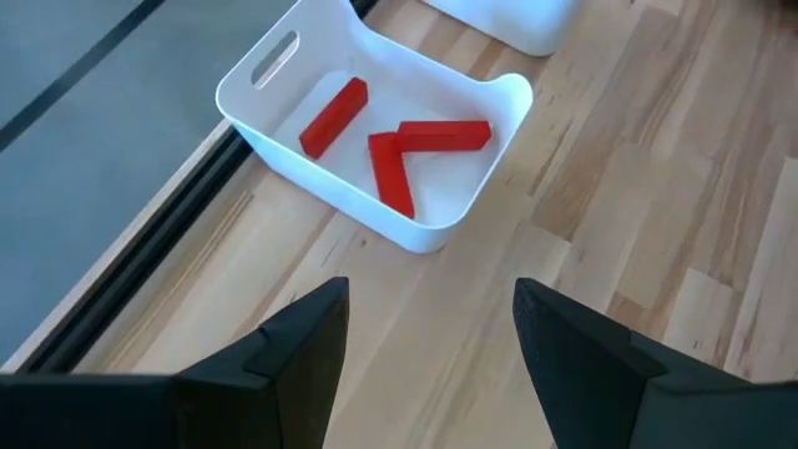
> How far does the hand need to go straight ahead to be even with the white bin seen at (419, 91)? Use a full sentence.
The along-axis distance from the fingertips to the white bin seen at (419, 91) works out to 28.1 cm.
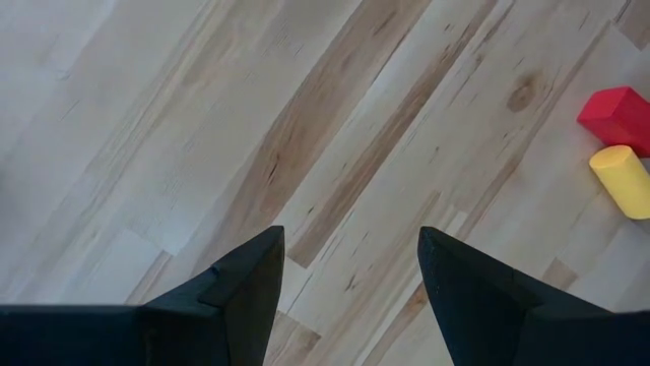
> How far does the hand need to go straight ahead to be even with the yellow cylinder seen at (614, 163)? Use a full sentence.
The along-axis distance from the fingertips to the yellow cylinder seen at (614, 163) works out to 16.4 cm.
